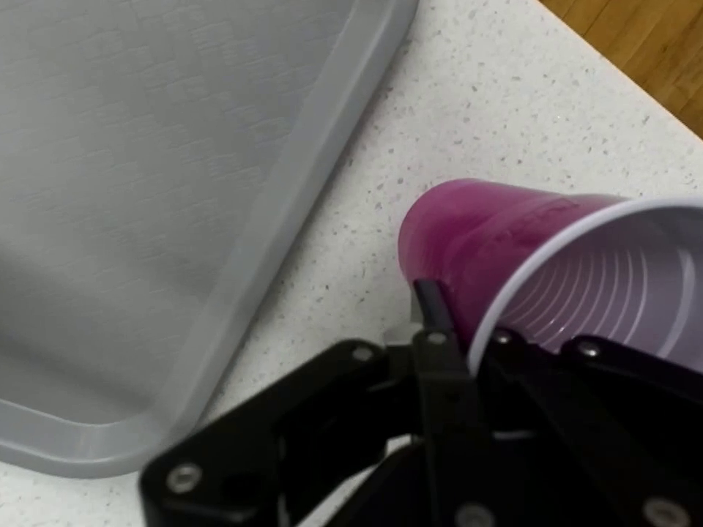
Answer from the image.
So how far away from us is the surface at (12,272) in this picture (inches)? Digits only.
9.1
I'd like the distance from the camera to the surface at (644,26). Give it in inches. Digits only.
43.5
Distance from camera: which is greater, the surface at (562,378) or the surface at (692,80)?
surface at (692,80)
